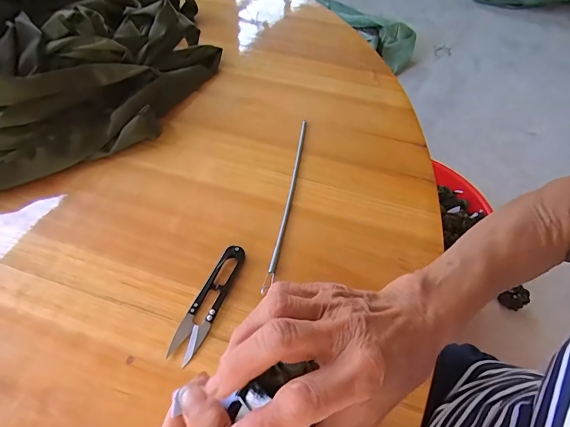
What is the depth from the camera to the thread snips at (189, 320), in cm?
31.2
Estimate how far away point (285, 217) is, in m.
0.381
